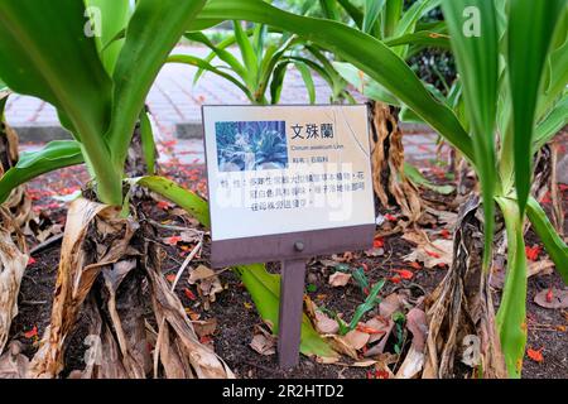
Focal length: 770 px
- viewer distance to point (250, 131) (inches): 33.0
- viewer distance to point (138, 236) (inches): 32.6
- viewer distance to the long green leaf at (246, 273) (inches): 36.7
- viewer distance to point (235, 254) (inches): 33.0
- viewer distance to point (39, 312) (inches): 40.0
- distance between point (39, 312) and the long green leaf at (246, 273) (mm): 295
